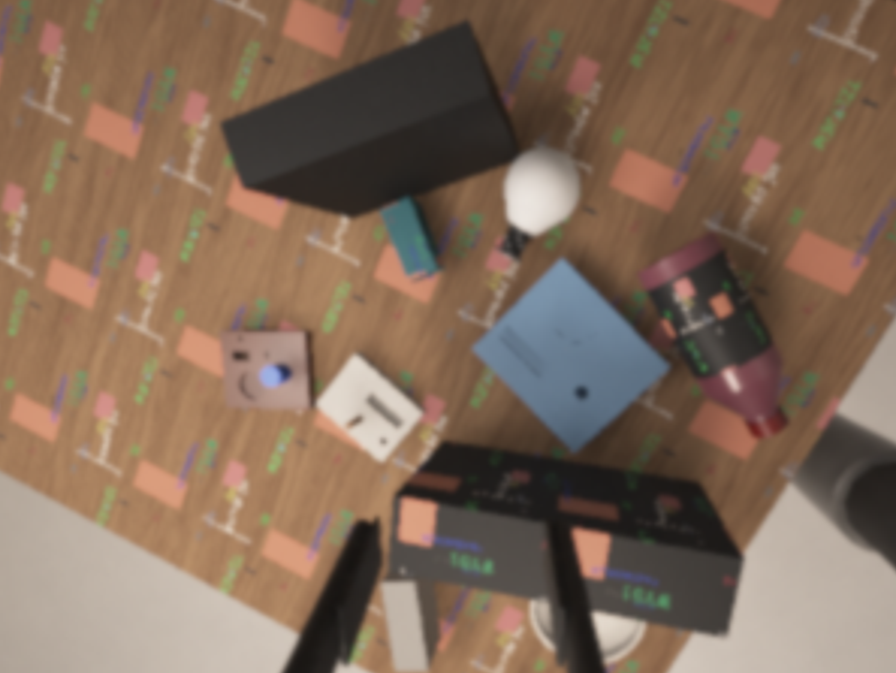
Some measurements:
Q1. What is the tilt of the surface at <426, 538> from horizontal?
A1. Approximately 0°.

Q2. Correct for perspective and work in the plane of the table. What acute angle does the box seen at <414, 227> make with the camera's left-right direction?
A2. Approximately 68°.

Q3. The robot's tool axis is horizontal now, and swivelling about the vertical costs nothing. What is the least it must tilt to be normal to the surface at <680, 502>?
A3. Approximately 0°.

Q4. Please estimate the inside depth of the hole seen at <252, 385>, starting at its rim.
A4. Approximately 5 millimetres.

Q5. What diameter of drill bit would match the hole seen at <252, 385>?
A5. Approximately 27 millimetres.

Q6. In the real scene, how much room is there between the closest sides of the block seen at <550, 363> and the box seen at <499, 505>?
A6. Approximately 14 millimetres.

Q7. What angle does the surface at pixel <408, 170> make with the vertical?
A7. Approximately 0°.

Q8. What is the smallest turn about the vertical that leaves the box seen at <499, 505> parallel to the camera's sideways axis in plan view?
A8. Approximately 6°.

